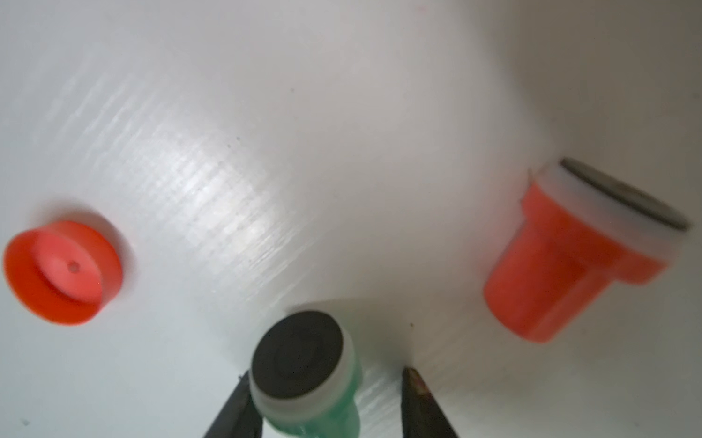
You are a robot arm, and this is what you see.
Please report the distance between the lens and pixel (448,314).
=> Roughly 3.6 in
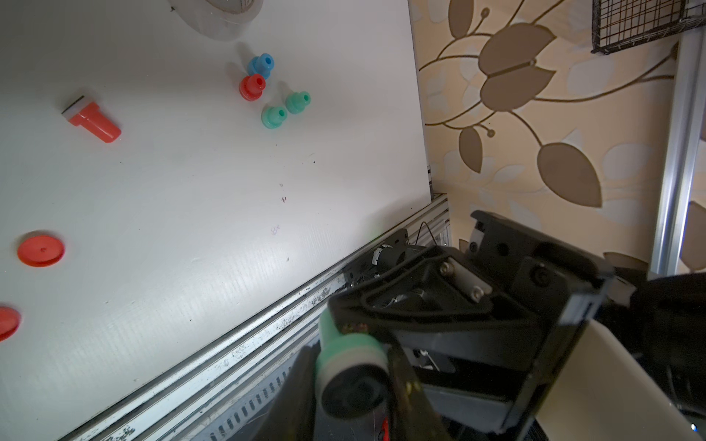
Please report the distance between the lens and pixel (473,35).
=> Roughly 21.5 in
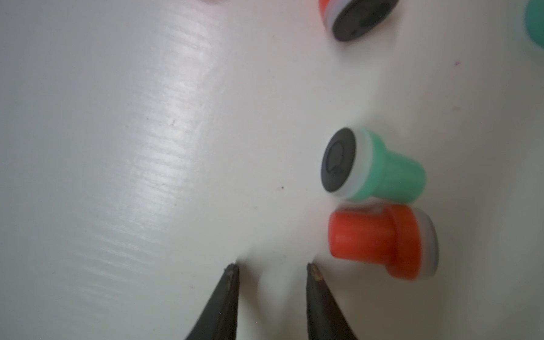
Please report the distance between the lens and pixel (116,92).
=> Roughly 3.4 in
